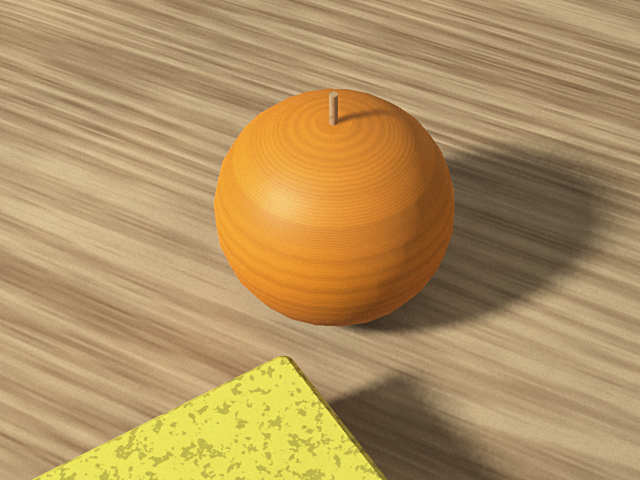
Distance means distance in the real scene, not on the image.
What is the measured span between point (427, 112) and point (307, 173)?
127 mm

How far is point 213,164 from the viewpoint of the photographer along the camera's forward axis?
41.8 centimetres

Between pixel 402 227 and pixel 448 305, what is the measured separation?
5.5 centimetres

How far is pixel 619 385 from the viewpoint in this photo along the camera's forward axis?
0.347 meters

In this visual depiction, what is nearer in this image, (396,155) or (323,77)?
(396,155)

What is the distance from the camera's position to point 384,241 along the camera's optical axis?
32.2cm

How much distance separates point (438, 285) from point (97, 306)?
10.9cm

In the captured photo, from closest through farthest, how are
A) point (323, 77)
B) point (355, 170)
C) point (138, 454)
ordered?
point (138, 454), point (355, 170), point (323, 77)

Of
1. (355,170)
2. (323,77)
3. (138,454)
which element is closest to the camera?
(138,454)

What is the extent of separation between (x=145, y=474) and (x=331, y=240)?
8.0 centimetres

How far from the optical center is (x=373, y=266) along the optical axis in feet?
1.062

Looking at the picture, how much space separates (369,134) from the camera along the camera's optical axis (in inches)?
12.90

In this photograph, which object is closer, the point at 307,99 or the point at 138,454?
the point at 138,454

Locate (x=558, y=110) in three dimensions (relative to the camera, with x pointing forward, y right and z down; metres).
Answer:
(0.436, 0.089, -0.048)

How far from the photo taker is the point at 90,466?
0.292m

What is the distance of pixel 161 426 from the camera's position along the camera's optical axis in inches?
11.84

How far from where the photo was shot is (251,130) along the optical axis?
34.0 cm

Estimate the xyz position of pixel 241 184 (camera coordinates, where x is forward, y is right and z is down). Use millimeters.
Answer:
(330, -22, -16)

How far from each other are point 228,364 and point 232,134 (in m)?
0.107

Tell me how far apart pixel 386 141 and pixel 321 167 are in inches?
0.83

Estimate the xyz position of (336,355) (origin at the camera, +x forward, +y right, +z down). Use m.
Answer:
(0.356, 0.005, 0.035)

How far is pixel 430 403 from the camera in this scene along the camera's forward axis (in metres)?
0.343

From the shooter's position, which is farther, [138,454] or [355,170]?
[355,170]
